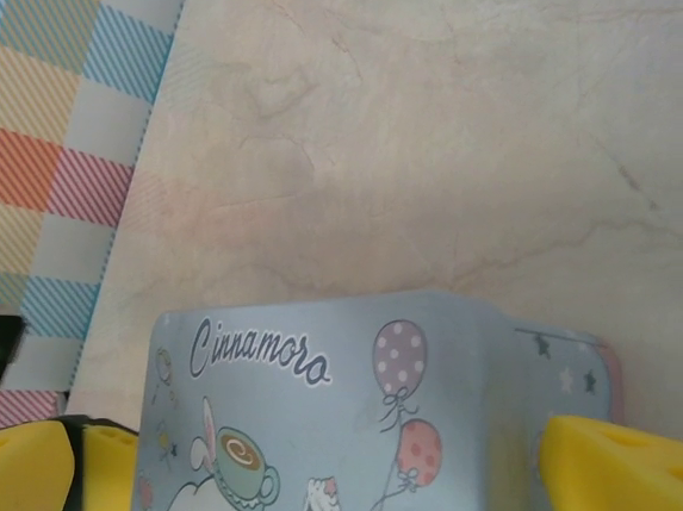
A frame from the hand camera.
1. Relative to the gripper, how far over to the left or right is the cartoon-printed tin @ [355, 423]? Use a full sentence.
To line the gripper up with the cartoon-printed tin @ [355, 423], it needs to move 1.3 centimetres to the right.
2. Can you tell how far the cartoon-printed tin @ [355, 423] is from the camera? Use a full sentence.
The cartoon-printed tin @ [355, 423] has a depth from the camera of 11.1 centimetres.
